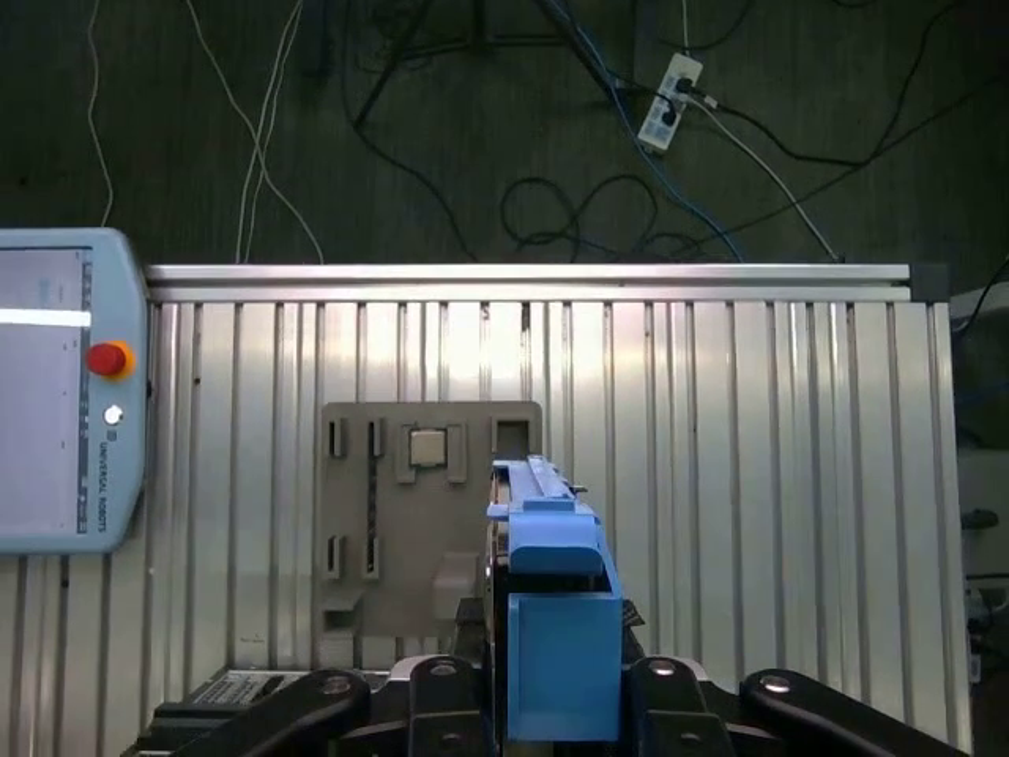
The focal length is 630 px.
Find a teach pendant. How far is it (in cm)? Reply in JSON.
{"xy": [65, 393], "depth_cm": 56.6}
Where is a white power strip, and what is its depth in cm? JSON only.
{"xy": [675, 95], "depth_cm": 146.7}
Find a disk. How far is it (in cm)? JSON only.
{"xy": [555, 615], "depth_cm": 11.2}
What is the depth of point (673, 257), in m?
1.474
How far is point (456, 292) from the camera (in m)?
0.611
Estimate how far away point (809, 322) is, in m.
0.612
